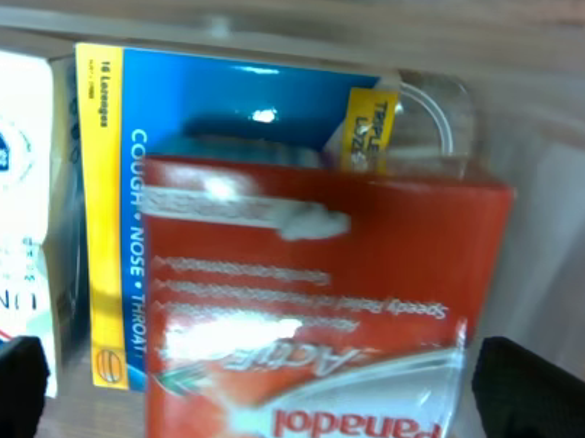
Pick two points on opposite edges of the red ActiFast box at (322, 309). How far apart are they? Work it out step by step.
True span: about 7.4 cm
Endpoints: (148, 304), (477, 314)
Apparent span = sqrt((477 - 148)^2 + (314 - 304)^2) = 329 px
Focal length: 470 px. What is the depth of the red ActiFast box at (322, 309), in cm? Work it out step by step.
Depth = focal length * true span / apparent span = 470 * 7.4 / 329 = 10.6 cm
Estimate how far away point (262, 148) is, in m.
0.109
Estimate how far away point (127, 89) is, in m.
0.116
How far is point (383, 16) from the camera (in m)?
0.140
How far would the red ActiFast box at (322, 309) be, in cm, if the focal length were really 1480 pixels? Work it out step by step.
Depth = focal length * true span / apparent span = 1480 * 7.4 / 329 = 33.3 cm
